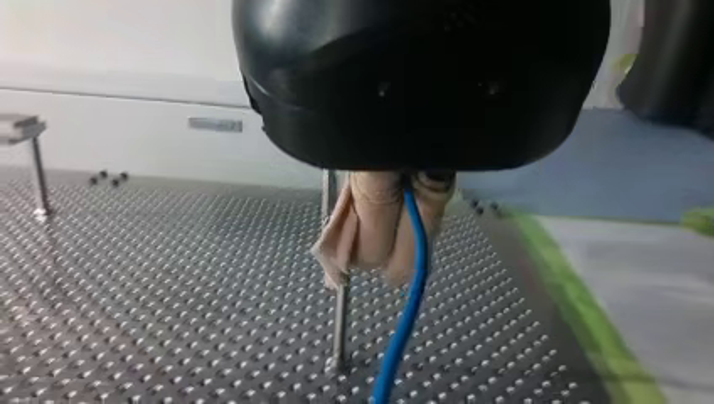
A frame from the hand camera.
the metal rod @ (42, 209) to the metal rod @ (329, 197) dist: 16.4 inches
